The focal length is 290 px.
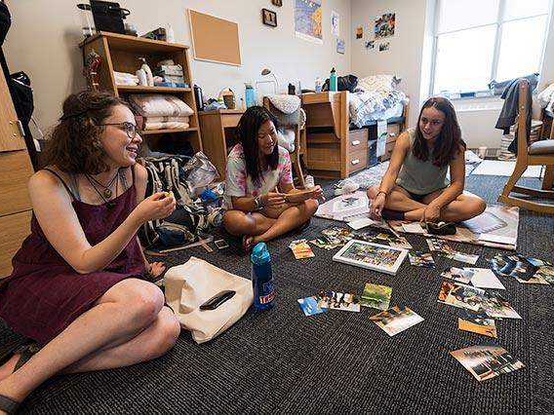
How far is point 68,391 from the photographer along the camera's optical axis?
79cm

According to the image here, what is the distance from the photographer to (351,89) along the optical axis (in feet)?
11.4

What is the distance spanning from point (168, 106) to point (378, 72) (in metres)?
3.78

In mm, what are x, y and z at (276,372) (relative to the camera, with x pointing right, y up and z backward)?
(-1, -460, -812)

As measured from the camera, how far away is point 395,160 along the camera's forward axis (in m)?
1.78

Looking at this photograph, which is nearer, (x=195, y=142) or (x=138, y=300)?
(x=138, y=300)

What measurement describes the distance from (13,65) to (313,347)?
224cm

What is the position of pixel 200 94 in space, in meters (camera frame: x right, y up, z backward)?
(-0.62, 0.92, -2.39)

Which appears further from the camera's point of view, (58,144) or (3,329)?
(3,329)

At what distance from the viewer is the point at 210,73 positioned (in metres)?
2.73

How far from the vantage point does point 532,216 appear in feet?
5.85

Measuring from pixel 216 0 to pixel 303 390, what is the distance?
3.09m

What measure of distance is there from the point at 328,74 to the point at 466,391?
4320 mm

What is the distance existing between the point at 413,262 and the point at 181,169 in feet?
5.08

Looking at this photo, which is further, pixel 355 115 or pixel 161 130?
pixel 355 115

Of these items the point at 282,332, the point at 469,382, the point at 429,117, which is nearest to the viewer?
the point at 469,382

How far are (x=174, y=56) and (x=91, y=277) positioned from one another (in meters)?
1.99

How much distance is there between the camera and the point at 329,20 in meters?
4.10

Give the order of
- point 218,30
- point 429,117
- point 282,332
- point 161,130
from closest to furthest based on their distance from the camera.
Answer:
point 282,332
point 429,117
point 161,130
point 218,30

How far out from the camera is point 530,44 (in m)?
3.83

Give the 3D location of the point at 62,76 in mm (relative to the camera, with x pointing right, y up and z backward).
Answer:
(-1384, 849, -1921)

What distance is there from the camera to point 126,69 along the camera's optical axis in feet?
7.20

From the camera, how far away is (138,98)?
1.98 metres
